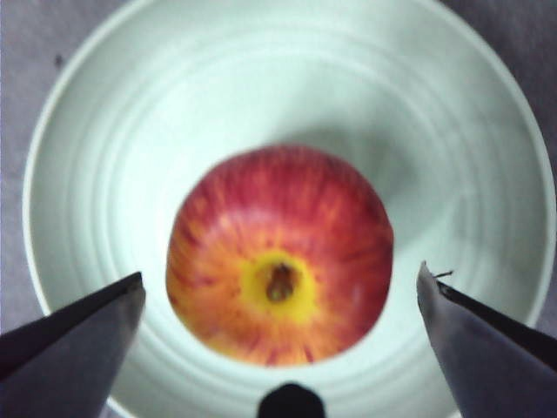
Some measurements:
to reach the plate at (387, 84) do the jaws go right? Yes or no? Yes.
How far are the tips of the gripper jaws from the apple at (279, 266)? 0.027 meters.
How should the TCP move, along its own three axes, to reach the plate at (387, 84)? 0.040 meters to the right; 0.062 meters up; 0.043 meters forward.
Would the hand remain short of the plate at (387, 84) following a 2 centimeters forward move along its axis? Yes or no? Yes.
